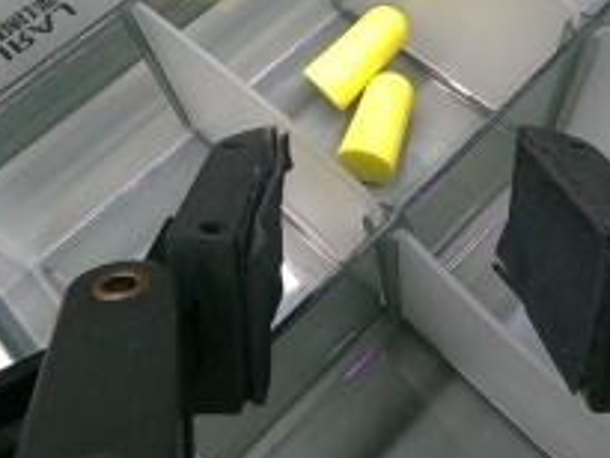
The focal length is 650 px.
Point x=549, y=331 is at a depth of 7.4 cm.
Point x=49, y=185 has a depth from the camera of 15.2 cm.
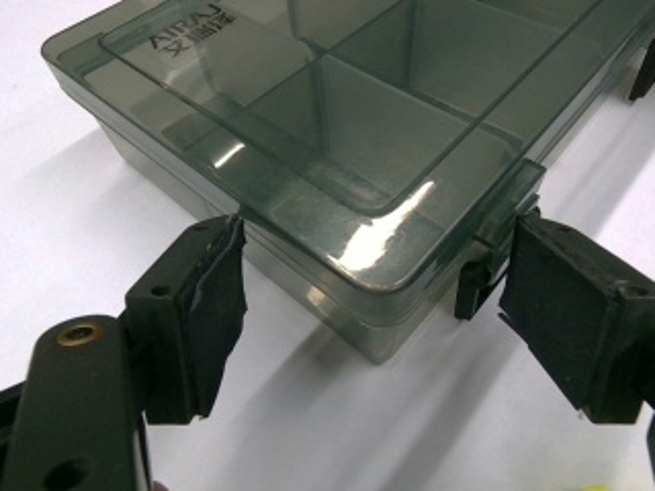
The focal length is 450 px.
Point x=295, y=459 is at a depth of 10.7 cm.
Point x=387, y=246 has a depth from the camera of 8.7 cm.
